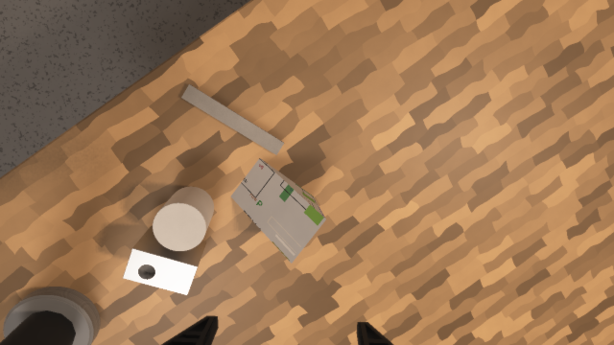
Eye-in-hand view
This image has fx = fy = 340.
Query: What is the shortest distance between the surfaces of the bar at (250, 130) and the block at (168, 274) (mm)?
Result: 130 millimetres
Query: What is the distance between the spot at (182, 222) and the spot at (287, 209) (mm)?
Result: 102 millimetres
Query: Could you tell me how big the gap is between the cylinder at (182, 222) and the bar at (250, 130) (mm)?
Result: 77 millimetres
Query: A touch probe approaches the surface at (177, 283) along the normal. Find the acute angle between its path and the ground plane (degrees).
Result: 90°
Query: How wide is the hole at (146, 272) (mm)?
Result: 16 millimetres
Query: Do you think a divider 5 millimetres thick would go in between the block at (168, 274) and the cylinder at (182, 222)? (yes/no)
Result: yes
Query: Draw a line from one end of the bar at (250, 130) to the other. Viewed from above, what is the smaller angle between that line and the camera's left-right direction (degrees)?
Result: 33°
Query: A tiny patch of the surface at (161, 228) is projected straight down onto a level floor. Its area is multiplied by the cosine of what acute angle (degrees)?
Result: 0°
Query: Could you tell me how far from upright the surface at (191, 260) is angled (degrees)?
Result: 2°
